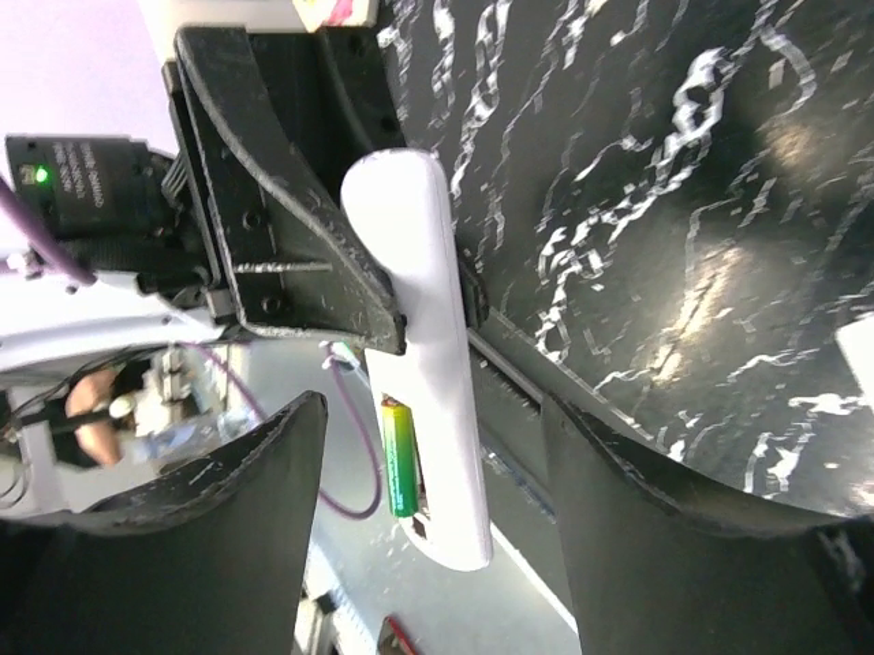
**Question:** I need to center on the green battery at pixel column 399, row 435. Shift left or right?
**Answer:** Left, as far as I can tell.

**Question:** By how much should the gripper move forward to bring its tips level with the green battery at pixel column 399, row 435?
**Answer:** It's 0.6 cm.

